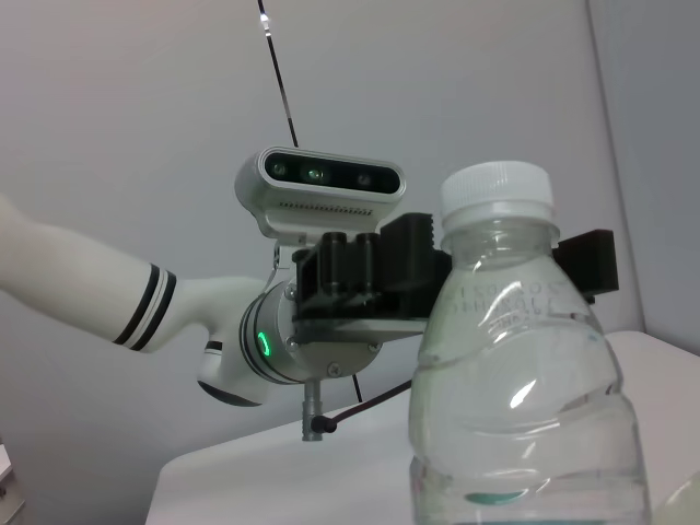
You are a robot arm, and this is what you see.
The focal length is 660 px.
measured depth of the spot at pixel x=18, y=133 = 0.704 m.
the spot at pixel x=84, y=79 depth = 0.705 m.
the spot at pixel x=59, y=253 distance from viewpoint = 0.399 m.
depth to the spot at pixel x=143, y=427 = 0.776 m.
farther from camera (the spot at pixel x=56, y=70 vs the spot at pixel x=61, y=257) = The spot at pixel x=56, y=70.
